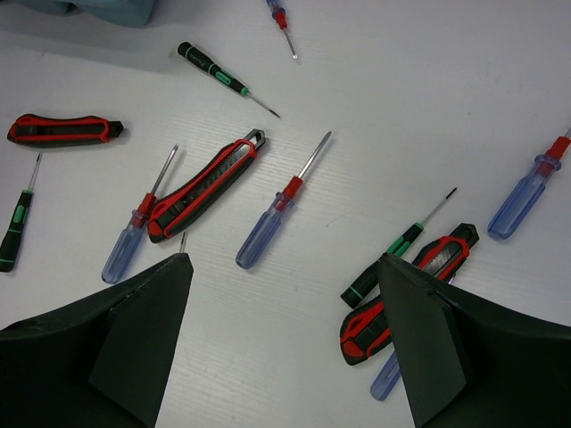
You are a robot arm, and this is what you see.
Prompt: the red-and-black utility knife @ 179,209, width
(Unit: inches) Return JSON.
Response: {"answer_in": 1.3}

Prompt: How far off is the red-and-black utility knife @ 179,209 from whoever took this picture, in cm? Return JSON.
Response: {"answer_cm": 35.4}

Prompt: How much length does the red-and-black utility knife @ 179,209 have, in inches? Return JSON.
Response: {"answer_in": 6.1}

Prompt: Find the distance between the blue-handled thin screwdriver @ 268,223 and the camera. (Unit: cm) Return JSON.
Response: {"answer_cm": 33.6}

